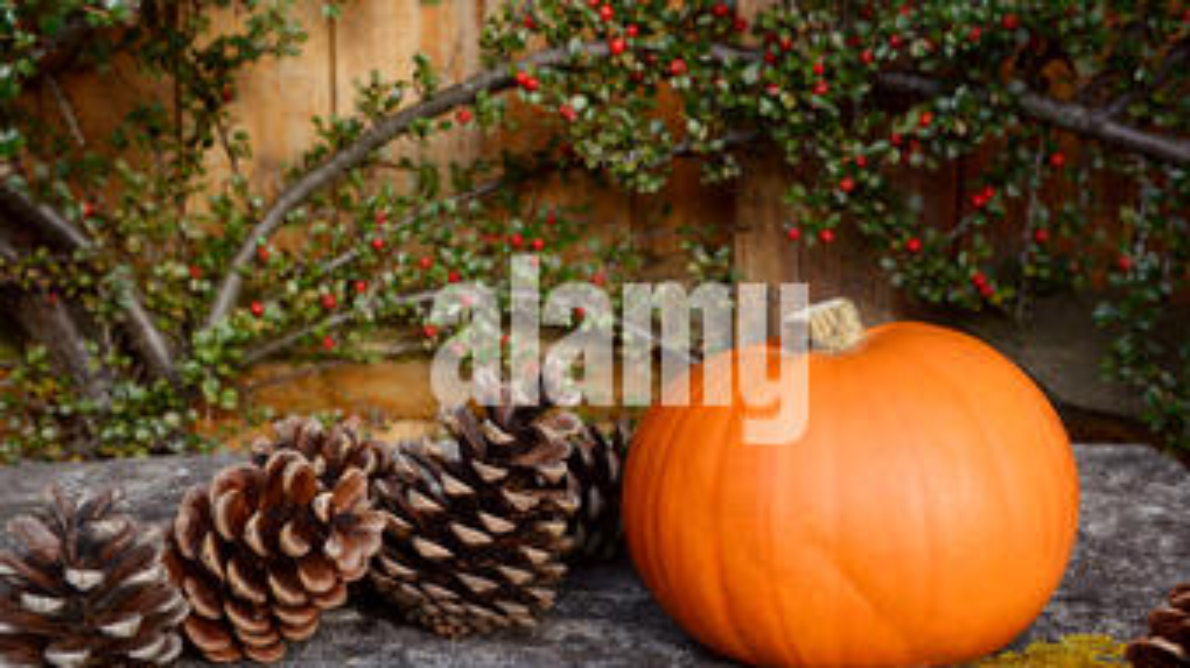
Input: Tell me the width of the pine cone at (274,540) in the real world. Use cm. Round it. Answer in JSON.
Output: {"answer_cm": 7}
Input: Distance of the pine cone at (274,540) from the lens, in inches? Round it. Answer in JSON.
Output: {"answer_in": 24}
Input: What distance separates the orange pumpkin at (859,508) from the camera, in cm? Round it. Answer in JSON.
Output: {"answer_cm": 58}
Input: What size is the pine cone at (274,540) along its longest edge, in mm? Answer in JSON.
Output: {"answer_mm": 98}
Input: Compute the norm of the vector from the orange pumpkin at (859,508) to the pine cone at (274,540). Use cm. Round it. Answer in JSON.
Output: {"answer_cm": 21}
